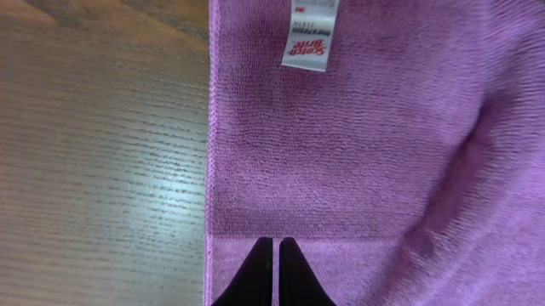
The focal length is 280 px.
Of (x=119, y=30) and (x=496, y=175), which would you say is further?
(x=496, y=175)

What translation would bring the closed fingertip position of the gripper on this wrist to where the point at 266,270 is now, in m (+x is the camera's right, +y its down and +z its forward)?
(-0.001, -0.004, -0.025)

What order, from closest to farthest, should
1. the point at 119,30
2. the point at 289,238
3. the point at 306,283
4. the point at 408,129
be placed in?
the point at 306,283
the point at 289,238
the point at 119,30
the point at 408,129

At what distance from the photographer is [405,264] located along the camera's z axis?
17.0 cm

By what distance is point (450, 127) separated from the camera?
0.15m

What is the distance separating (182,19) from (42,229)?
140 mm

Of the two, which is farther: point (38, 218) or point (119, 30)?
point (38, 218)

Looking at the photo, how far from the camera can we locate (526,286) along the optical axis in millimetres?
187

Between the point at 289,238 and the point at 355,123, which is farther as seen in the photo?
the point at 355,123

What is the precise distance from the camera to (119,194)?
152 mm

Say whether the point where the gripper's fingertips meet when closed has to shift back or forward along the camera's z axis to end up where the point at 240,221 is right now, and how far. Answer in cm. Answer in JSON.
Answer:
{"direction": "forward", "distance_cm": 6.1}

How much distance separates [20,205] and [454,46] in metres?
0.24

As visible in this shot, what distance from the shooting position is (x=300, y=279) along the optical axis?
0.06 meters

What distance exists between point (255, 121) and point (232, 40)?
0.04 metres

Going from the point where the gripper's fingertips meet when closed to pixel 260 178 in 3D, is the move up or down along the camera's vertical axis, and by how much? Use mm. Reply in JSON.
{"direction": "up", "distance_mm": 21}

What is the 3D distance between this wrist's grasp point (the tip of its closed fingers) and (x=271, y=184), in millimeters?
59

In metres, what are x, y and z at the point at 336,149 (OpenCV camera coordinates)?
(0.033, -0.003, 0.150)

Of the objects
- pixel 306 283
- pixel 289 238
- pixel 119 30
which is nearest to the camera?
pixel 306 283

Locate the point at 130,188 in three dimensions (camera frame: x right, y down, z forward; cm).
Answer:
(-7.9, 1.9, 15.1)

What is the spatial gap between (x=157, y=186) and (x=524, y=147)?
0.20m

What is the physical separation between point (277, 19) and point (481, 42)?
0.338ft

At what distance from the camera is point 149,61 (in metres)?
0.13

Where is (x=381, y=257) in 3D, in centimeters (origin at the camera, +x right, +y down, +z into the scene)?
(6.6, 6.4, 17.0)

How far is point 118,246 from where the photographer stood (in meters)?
0.16

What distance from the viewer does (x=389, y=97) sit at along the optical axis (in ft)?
0.47

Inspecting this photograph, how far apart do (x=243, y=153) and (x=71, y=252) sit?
117mm

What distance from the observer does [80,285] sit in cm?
16.6
